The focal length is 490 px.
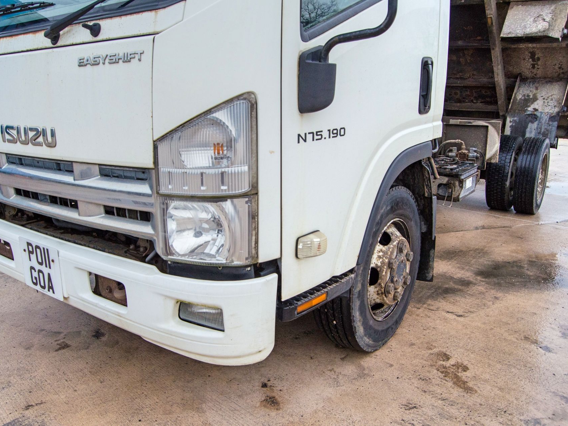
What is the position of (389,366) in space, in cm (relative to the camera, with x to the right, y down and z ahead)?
(58, 84, 267)

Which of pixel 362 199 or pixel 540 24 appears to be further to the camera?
pixel 540 24

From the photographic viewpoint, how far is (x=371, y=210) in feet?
7.81

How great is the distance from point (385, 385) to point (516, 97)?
175 inches

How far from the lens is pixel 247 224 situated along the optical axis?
1.76 meters

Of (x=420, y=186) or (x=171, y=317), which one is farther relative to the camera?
(x=420, y=186)

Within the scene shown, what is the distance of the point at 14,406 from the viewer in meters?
2.27

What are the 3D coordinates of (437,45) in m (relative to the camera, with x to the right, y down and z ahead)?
(0.86, -0.94, 2.74)

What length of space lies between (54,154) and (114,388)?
120cm

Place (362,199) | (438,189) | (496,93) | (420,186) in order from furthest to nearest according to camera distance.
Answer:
(496,93), (438,189), (420,186), (362,199)

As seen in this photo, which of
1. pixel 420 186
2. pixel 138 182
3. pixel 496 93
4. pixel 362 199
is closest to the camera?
pixel 138 182

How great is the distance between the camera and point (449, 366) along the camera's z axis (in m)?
2.68

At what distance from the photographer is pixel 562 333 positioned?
308 centimetres

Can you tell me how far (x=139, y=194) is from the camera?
6.08 feet

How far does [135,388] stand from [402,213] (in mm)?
1714

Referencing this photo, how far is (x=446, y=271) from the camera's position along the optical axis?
4137mm

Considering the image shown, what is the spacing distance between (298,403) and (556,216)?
4.97 meters

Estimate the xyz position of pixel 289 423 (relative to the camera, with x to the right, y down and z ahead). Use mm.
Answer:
(23, 953, 2196)

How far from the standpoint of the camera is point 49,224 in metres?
2.47

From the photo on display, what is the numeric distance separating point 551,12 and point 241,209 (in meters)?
4.34

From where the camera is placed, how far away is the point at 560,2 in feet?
15.1

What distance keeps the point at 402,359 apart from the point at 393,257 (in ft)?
1.91
